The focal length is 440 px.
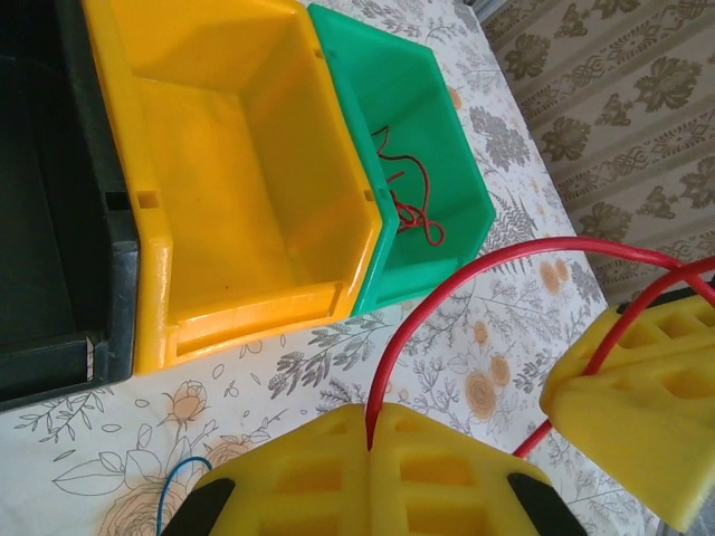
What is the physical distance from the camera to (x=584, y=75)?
610mm

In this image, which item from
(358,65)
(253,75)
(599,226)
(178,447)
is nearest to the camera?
(178,447)

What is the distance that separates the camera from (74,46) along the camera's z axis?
0.507ft

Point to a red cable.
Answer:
(447,293)

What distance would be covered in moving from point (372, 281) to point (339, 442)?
17.7 centimetres

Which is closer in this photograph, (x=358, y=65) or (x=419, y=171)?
(x=358, y=65)

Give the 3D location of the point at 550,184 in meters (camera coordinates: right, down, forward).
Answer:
(0.264, -0.117, 0.605)

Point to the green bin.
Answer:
[464, 179]

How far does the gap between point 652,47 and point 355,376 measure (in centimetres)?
57.9

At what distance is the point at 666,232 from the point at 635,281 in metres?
0.081

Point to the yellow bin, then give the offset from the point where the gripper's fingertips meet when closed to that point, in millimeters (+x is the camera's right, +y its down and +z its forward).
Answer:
[151, 229], offset (-75, -48, 57)

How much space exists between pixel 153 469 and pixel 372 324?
0.531ft

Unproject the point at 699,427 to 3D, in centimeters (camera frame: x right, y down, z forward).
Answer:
(7.5, 3.5, 9.5)

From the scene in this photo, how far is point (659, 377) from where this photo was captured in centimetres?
10.9

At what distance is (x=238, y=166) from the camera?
27.6 centimetres

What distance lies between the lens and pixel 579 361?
12.1 centimetres

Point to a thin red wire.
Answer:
(411, 207)

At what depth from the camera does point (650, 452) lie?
0.340 feet

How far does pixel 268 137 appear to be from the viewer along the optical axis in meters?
0.278

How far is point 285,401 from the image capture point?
0.249 meters

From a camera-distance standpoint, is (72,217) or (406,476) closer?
(406,476)
